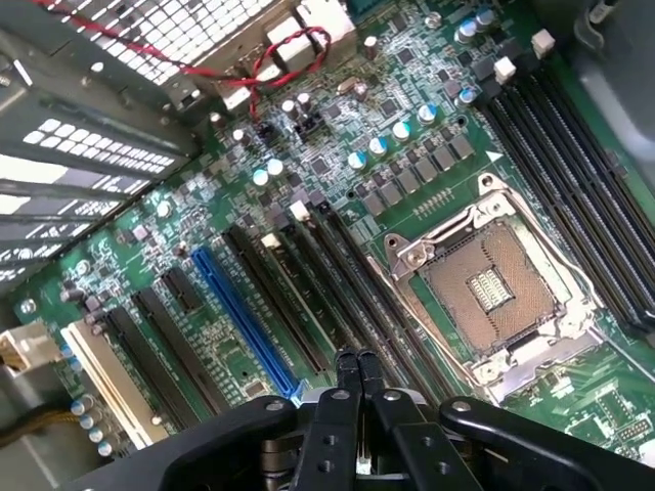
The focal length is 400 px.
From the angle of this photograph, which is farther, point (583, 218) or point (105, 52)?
point (583, 218)

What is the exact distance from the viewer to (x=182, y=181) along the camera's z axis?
218mm

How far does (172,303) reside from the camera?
0.223 meters

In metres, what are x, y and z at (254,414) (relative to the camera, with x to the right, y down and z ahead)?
(-0.018, 0.040, 0.098)

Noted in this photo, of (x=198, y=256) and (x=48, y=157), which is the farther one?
(x=198, y=256)

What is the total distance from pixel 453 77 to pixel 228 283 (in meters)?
0.156

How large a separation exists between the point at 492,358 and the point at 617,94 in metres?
0.139

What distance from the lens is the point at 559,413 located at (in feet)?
0.680

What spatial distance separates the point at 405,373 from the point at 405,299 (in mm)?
39

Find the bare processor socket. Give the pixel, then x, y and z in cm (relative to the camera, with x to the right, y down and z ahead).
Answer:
[491, 293], at (8.5, 2.2, 20.6)

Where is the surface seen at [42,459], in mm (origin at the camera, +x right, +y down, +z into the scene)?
(-147, 109, 207)

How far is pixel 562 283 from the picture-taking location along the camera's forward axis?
0.666 ft

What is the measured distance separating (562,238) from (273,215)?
0.146 m

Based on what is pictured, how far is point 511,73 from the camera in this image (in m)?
0.182

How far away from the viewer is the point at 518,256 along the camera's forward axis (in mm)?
202

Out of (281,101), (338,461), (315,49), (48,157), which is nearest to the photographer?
(338,461)

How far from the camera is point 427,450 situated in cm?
8.1

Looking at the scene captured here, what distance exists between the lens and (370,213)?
204 millimetres
